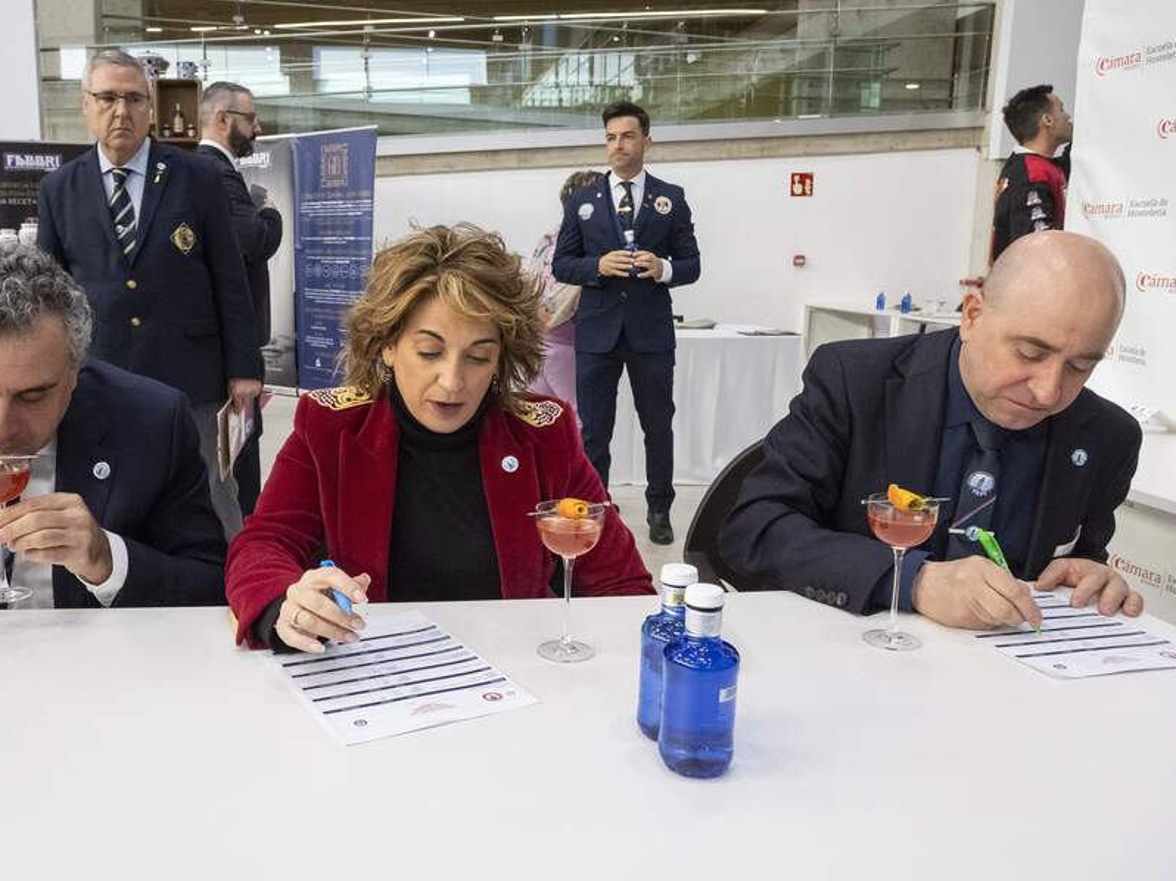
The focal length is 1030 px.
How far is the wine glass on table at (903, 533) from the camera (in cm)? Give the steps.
Edges: (903, 488), (898, 651)
Physical size: about 23.0 cm
Size in pixels = sqrt((903 - 898)^2 + (651 - 488)^2) = 163 px
Distance = focal length * physical size / size in pixels = 1030 * 23.0 / 163 = 145.3 cm
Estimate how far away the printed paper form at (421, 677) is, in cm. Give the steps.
Edges: (276, 657), (535, 701)
Physical size: about 33.0 cm
Size in pixels = sqrt((535 - 276)^2 + (701 - 657)^2) = 263 px
Distance = focal length * physical size / size in pixels = 1030 * 33.0 / 263 = 129.2 cm
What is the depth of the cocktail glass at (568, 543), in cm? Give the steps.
Edges: (572, 498), (557, 662)
Physical size: about 22.6 cm
Size in pixels = sqrt((572 - 557)^2 + (662 - 498)^2) = 165 px
Distance = focal length * physical size / size in pixels = 1030 * 22.6 / 165 = 141.1 cm
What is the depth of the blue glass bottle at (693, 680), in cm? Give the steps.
Edges: (708, 583), (692, 778)
Physical size: about 20.0 cm
Size in pixels = sqrt((708 - 692)^2 + (778 - 583)^2) = 196 px
Distance = focal length * physical size / size in pixels = 1030 * 20.0 / 196 = 105.1 cm
